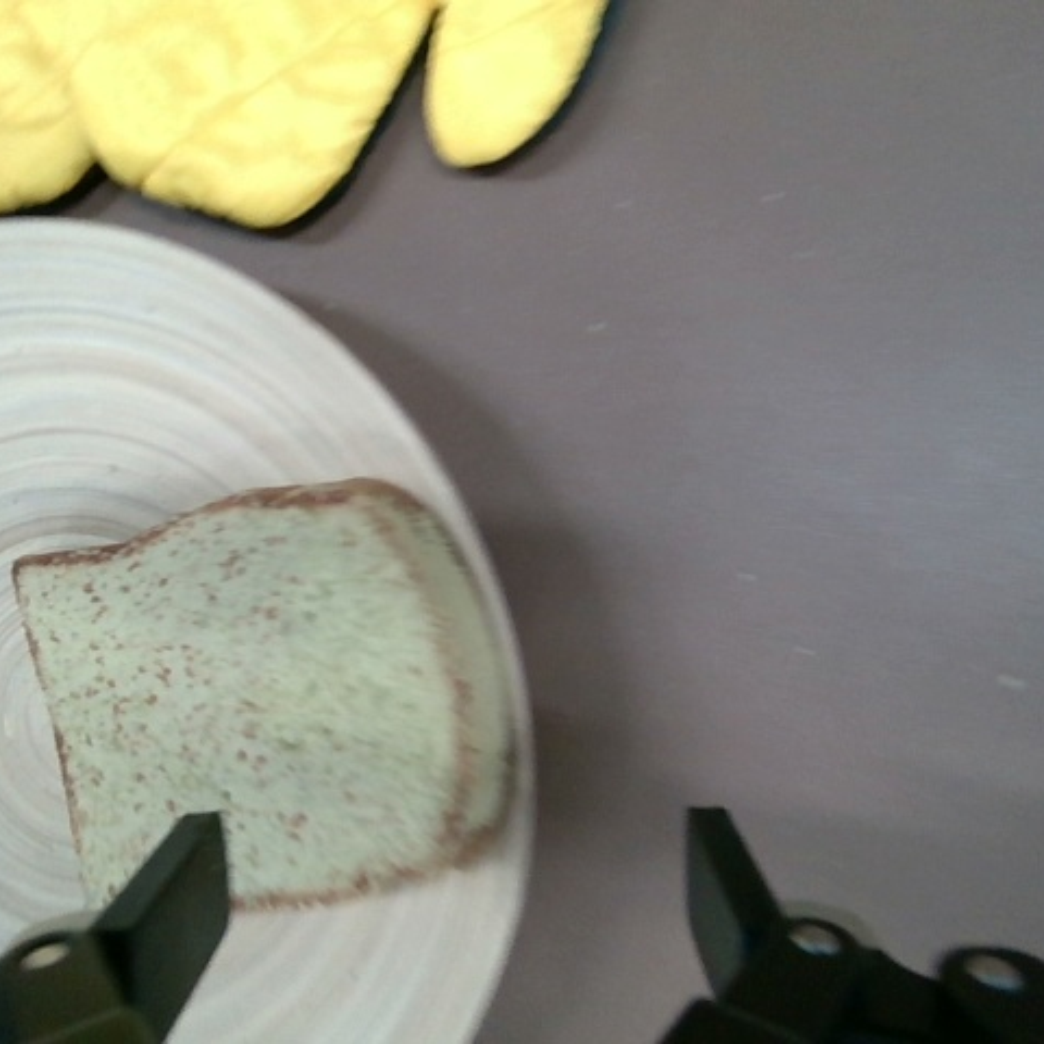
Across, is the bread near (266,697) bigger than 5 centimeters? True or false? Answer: true
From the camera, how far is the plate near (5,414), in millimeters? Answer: about 245 millimeters
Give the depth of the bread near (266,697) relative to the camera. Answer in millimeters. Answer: about 206 millimeters
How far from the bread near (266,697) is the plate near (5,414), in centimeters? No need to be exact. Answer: about 12 centimeters
